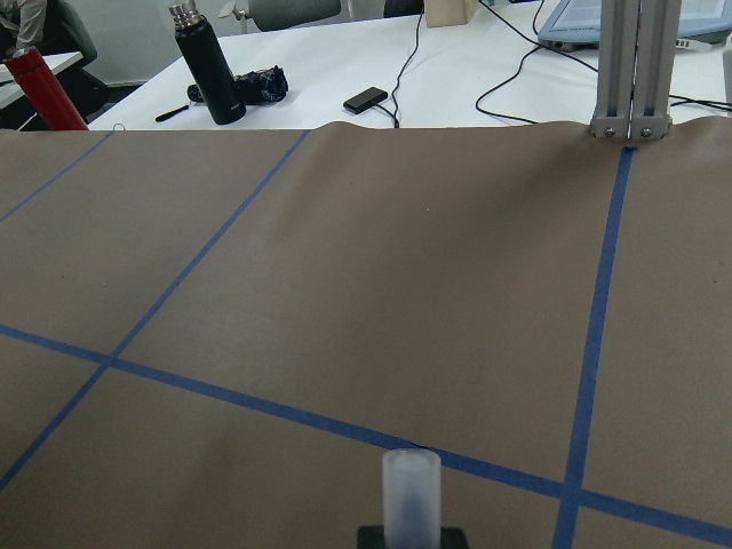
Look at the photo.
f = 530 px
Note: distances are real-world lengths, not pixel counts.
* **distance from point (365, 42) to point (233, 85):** 34cm
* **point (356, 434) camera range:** 37cm
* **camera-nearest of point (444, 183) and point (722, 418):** Point (722, 418)
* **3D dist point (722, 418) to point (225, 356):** 36cm
